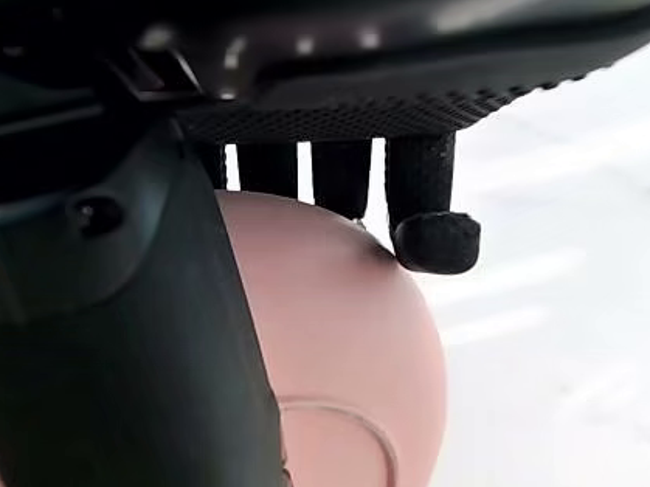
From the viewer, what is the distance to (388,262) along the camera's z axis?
0.412 feet

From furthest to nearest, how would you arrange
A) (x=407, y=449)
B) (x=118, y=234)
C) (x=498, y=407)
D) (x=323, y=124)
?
(x=498, y=407), (x=407, y=449), (x=323, y=124), (x=118, y=234)

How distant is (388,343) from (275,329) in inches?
1.44

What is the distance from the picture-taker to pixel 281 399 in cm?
10.8

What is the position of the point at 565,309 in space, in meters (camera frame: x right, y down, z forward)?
(0.218, 0.061, 0.441)

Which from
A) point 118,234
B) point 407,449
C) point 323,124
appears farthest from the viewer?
point 407,449

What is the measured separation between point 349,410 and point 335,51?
3.83 inches

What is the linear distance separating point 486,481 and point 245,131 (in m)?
0.38

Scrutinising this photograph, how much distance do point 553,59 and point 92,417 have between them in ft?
0.21

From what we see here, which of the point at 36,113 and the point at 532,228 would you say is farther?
the point at 532,228

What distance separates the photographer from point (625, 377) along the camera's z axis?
40.7 cm

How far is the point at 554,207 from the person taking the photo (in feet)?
1.62

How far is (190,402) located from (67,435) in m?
0.01

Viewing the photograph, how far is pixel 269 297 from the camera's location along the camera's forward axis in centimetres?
10.6

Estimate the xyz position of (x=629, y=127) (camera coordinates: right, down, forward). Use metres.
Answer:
(0.327, -0.124, 0.537)

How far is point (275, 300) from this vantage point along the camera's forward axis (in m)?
0.11

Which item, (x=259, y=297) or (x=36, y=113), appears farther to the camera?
(x=259, y=297)

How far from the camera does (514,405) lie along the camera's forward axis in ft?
1.31

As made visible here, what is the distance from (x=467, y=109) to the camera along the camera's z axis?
0.244 ft

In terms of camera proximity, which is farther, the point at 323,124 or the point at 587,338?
the point at 587,338

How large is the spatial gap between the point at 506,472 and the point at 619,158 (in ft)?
1.14

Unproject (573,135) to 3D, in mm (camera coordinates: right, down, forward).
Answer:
(269, -116, 536)

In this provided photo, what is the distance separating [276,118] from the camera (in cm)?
7.7
